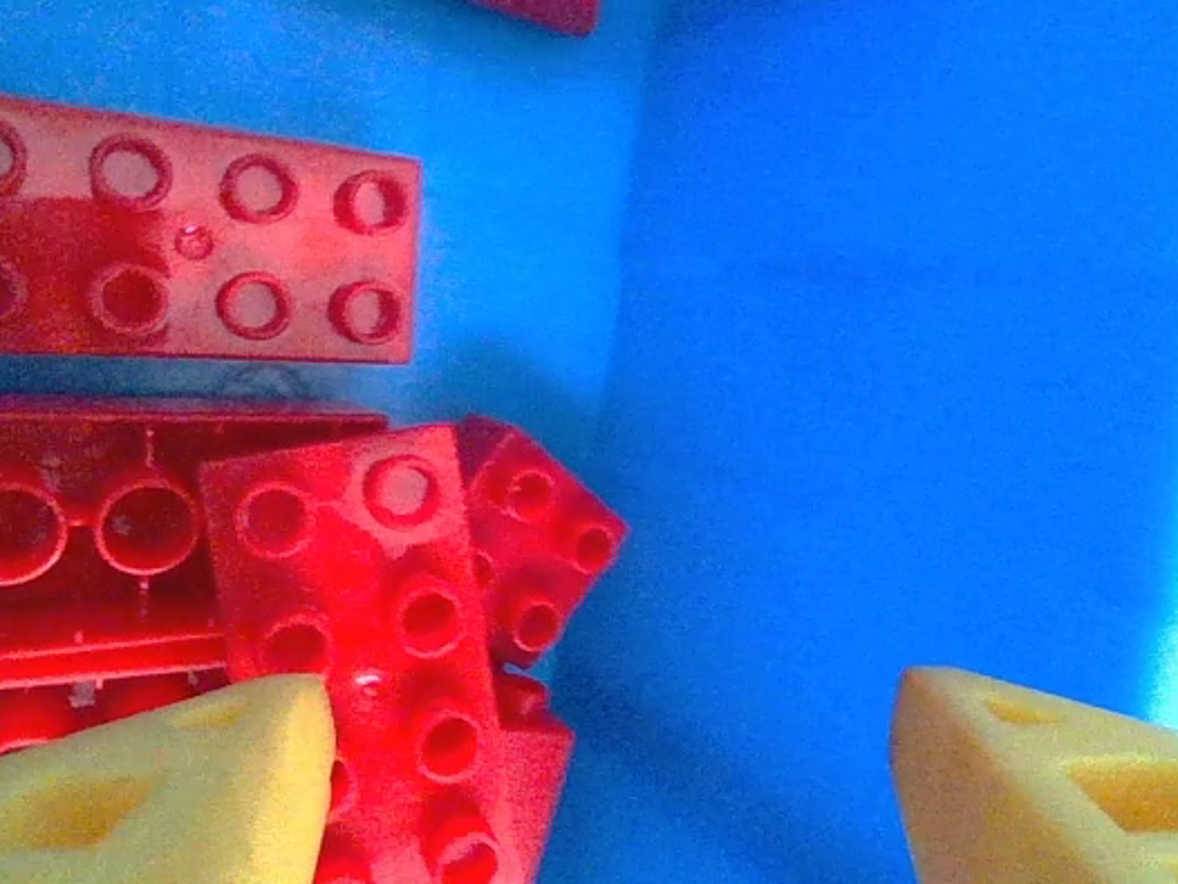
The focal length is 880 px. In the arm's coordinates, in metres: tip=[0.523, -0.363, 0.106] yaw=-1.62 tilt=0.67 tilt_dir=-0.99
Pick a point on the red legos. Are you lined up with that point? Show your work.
Red legos: pixel (162, 245)
Spot straight below the gripper: (494, 642)
Error right in the image ~ -0.036 m
Error up in the image ~ 0.052 m
Image right, in the arm's axes = (cos(yaw), sin(yaw)) = (cos(-1.62), sin(-1.62)) = (-0.049, -0.999)
Image up, in the arm's axes = (-sin(yaw), cos(yaw)) = (0.999, -0.049)
Move = error right * image right + error up * image up = -0.036 * (-0.049, -0.999) + 0.052 * (0.999, -0.049) = (0.054, 0.033) m
Goal = tip + move = (0.523, -0.363) + (0.054, 0.033) = (0.577, -0.330) m
Length of the move = sqrt(0.054**2 + 0.033**2) = 0.063 m
Lined up (within 0.02 m)? 0.063 >= 0.02, so no
